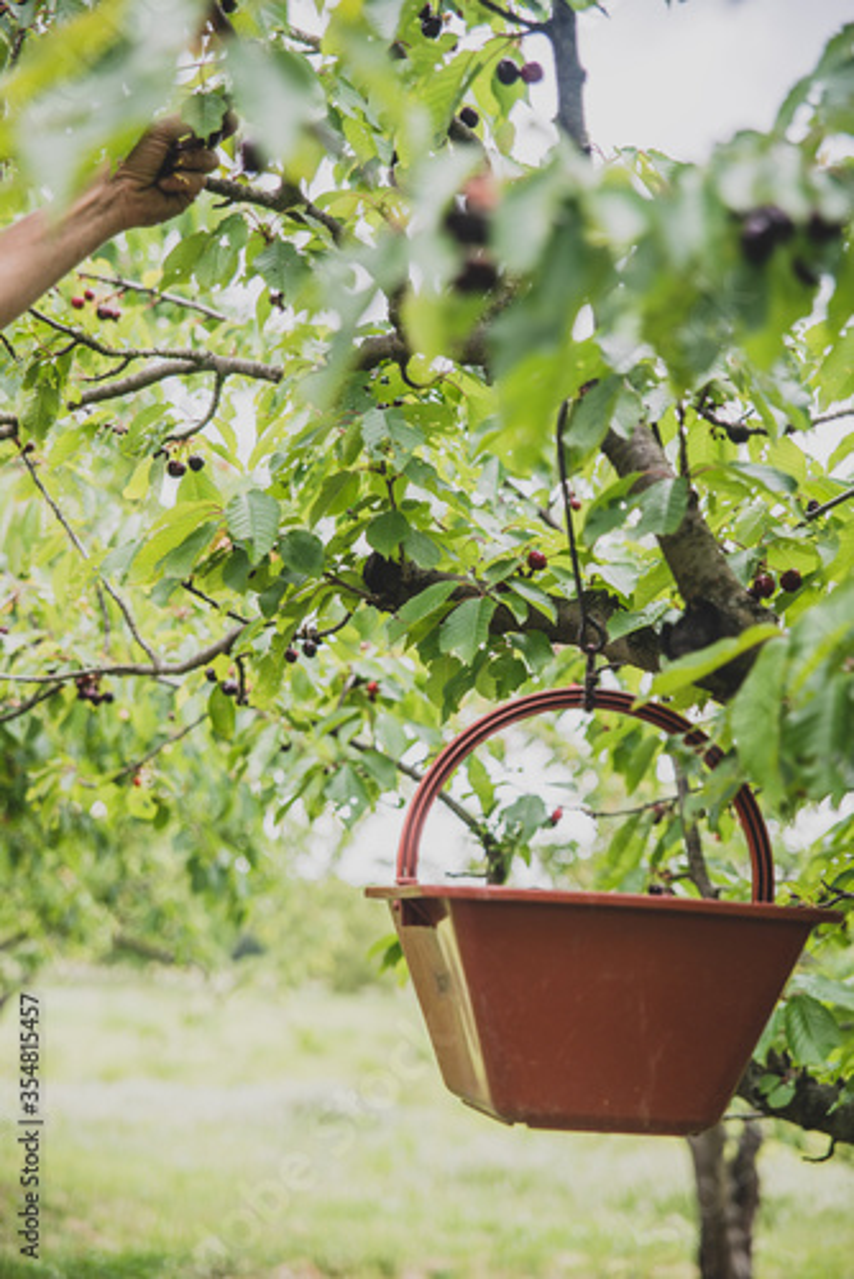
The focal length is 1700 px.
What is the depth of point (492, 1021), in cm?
120.7
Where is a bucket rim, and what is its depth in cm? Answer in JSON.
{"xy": [607, 904], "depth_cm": 117.0}
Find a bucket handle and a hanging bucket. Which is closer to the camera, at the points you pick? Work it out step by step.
Bucket handle: at (563, 704), depth ≈ 135.0 cm
Hanging bucket: at (591, 970), depth ≈ 119.1 cm
Depths: 119.1 < 135.0
Closer to the camera: hanging bucket
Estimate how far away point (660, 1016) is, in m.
1.199
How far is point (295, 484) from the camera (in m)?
1.730
